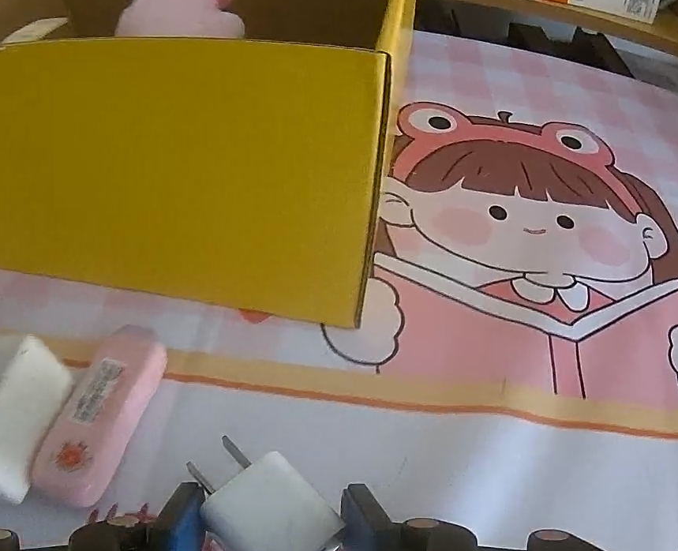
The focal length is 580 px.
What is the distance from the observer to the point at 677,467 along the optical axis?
0.20m

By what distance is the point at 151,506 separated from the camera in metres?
0.18

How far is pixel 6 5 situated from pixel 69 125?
7.57 inches

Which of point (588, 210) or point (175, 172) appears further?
point (588, 210)

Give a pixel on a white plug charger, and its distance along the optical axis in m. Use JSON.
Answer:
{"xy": [272, 514], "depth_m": 0.129}

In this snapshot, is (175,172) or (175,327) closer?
(175,172)

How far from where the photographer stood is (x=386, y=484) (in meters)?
0.19

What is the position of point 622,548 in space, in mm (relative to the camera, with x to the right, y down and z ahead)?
(105, 93, 178)

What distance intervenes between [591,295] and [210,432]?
0.18 metres

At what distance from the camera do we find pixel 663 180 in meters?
0.34

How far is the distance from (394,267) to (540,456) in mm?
104

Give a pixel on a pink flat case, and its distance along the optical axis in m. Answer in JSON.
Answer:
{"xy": [100, 424], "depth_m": 0.178}

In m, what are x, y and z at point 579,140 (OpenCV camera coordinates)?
(0.157, -0.090, 0.355)

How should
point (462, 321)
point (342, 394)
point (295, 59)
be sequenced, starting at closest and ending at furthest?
point (295, 59) < point (342, 394) < point (462, 321)

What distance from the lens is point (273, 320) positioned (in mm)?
236

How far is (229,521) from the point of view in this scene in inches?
4.97

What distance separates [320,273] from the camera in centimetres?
21.5

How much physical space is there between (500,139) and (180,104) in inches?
9.03

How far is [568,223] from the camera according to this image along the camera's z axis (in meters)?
0.29
